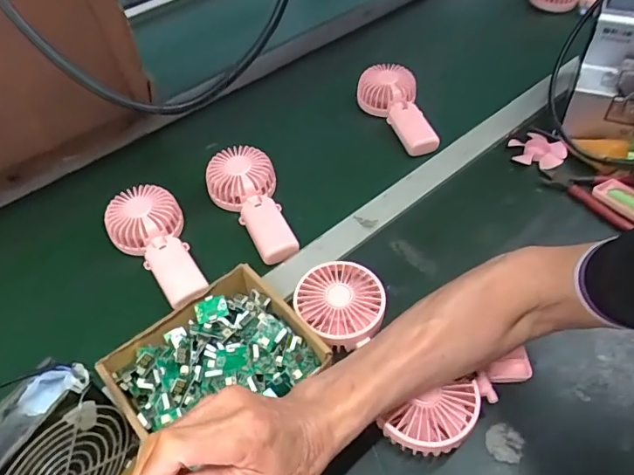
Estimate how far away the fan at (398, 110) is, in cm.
71.9
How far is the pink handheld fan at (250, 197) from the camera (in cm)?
61.8
